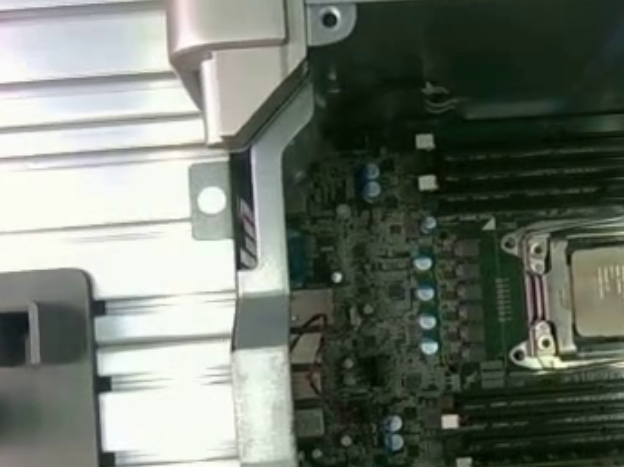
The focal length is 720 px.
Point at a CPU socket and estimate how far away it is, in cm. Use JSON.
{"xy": [608, 299], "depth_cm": 35.3}
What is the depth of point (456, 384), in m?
0.357
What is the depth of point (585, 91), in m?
0.340
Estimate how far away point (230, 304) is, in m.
0.374
